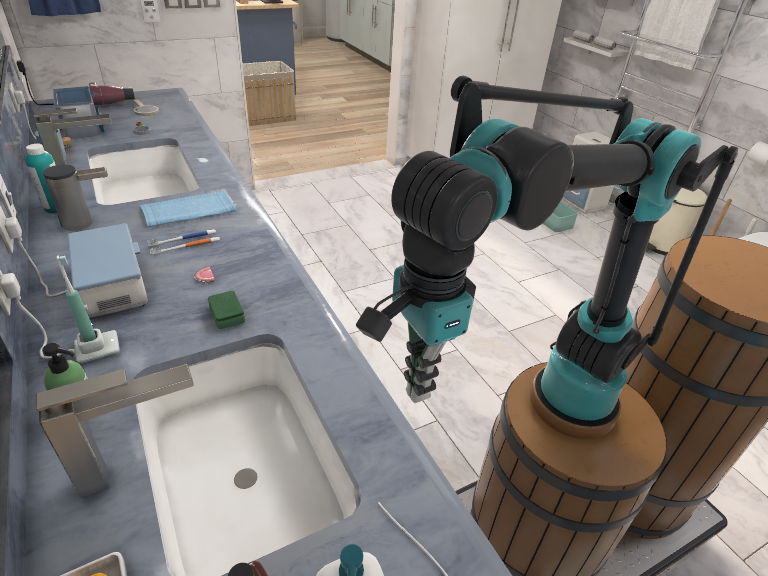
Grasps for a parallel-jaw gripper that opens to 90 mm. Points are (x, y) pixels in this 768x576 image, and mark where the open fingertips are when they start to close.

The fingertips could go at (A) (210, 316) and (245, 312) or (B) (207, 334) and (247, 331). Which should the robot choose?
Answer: A

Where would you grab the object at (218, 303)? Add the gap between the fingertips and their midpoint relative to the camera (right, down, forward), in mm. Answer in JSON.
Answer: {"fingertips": [[208, 318], [245, 308]], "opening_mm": 90, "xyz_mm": [-374, 61, 1248]}

